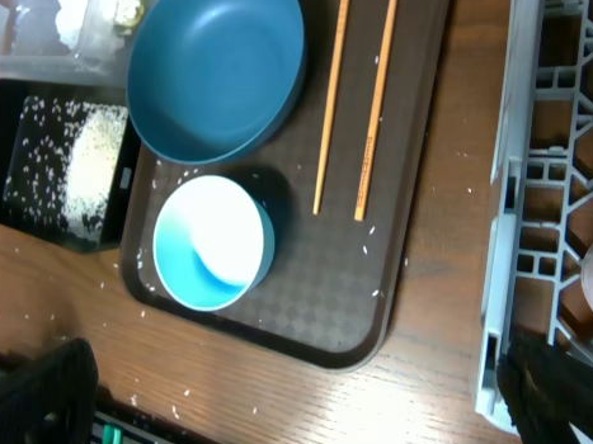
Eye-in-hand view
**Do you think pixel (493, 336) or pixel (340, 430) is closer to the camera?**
pixel (493, 336)

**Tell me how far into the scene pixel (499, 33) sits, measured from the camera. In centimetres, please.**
32.5

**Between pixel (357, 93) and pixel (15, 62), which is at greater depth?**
pixel (15, 62)

